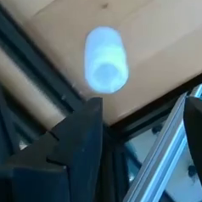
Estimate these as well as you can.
The physical width of the white bottle at <106, 59> comes out to 3.2 centimetres.
